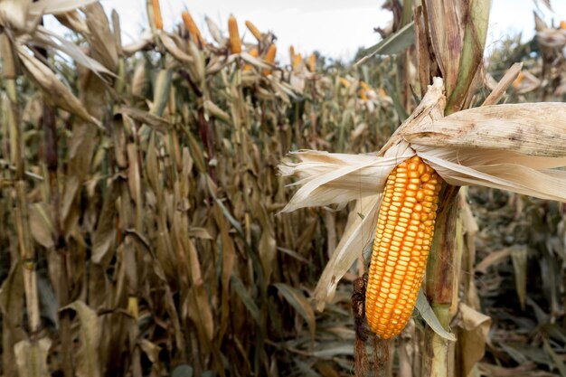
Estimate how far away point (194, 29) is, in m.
2.578
